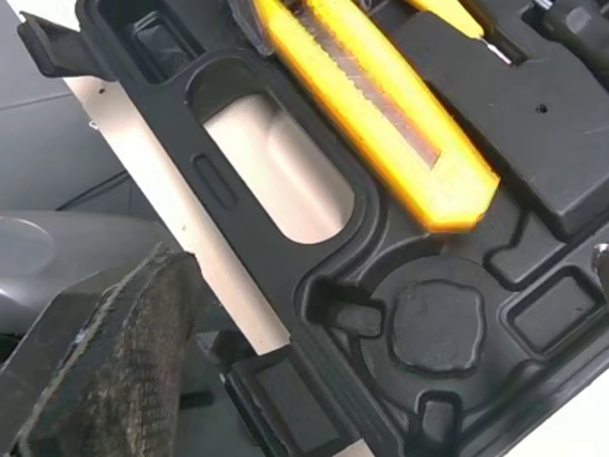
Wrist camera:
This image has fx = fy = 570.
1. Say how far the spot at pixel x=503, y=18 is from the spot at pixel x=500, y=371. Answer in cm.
About 12 cm
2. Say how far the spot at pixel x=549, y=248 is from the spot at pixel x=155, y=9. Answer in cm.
About 18 cm
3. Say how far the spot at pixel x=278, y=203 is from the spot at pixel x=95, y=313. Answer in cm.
About 13 cm
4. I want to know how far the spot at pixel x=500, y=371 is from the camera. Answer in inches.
About 6 in
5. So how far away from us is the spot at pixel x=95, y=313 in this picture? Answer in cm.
About 7 cm
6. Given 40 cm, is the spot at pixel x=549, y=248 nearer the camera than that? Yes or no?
Yes
